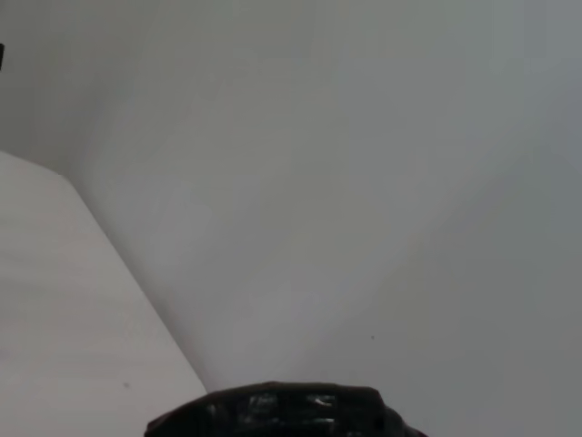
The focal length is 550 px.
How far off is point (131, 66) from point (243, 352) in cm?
45.0

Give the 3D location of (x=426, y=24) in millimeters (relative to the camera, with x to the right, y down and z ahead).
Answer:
(119, -179, 509)

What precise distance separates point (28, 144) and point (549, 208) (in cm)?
78.9

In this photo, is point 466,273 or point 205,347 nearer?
point 466,273

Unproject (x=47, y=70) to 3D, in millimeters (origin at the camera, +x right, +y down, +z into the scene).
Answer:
(-410, -245, 914)

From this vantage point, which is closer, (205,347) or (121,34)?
(205,347)

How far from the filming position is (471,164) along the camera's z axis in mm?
454

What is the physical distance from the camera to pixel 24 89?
947 millimetres

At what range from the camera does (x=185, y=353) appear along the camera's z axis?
0.586 metres

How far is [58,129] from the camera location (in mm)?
851

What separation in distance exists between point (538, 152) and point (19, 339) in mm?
423

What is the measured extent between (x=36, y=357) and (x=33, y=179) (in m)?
0.340

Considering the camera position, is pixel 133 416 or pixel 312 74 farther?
pixel 312 74

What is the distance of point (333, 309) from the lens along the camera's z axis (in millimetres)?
498

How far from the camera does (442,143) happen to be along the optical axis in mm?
474

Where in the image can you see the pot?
[281,414]

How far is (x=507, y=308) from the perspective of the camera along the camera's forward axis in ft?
1.351

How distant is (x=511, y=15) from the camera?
0.462m
